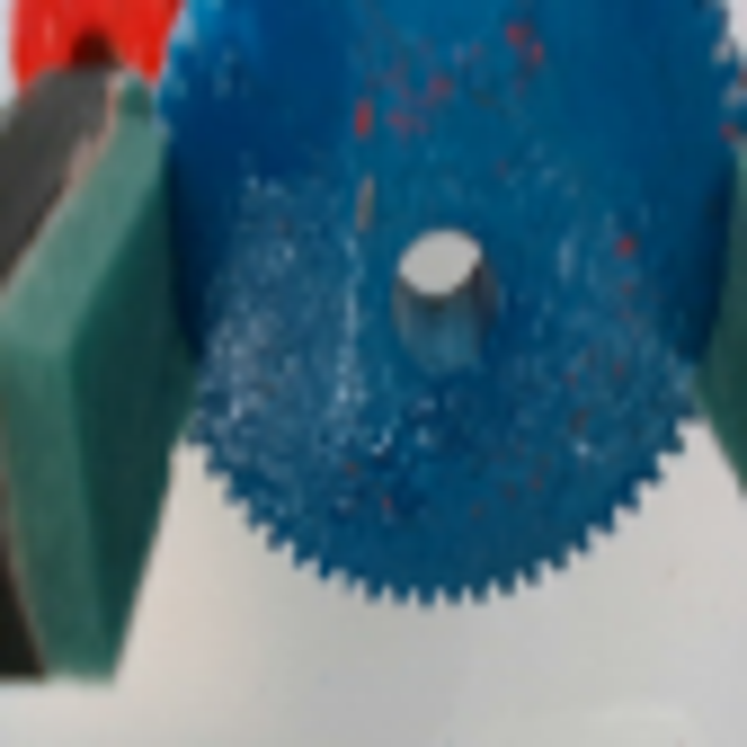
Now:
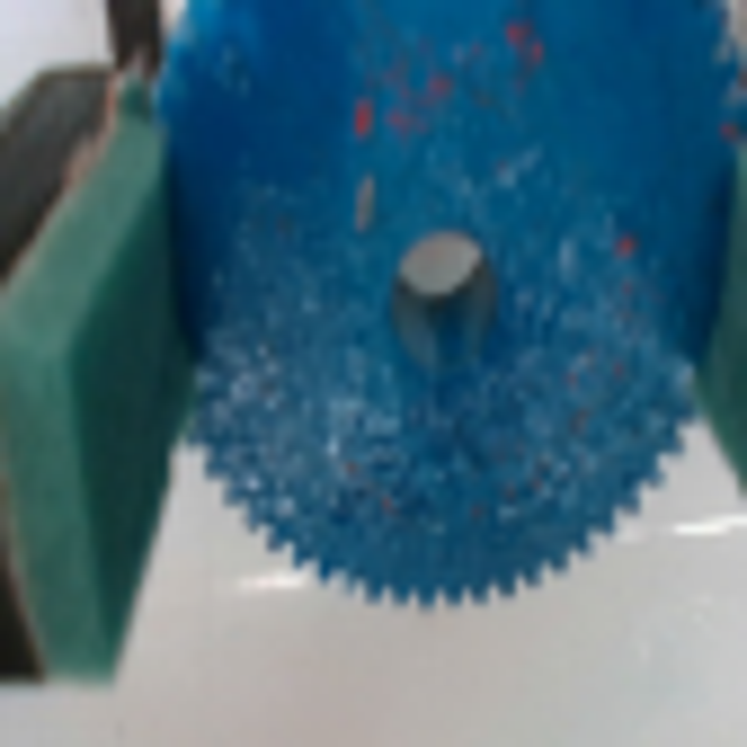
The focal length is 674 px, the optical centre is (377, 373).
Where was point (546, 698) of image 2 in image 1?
out of view
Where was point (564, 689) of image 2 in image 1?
out of view
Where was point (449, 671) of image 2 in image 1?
out of view
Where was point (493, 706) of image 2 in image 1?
out of view
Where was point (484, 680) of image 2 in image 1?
out of view
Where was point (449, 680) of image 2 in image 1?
out of view
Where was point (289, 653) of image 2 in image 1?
out of view
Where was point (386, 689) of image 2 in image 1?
out of view
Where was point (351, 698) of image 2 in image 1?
out of view
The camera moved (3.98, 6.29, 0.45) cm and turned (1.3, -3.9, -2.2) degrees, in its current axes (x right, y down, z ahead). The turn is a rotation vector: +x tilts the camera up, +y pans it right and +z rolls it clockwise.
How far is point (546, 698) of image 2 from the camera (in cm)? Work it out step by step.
In image 1: out of view, so can't triangulate
Depth by eye ≈ 29.0 cm
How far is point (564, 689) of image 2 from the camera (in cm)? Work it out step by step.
In image 1: out of view, so can't triangulate
Depth by eye ≈ 28.8 cm
